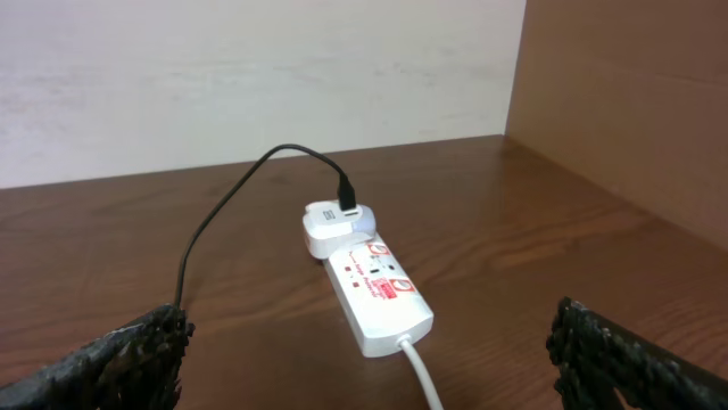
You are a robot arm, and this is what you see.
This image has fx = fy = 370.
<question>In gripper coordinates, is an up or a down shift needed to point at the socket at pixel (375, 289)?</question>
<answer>down</answer>
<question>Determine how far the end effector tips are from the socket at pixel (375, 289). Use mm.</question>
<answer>220</answer>
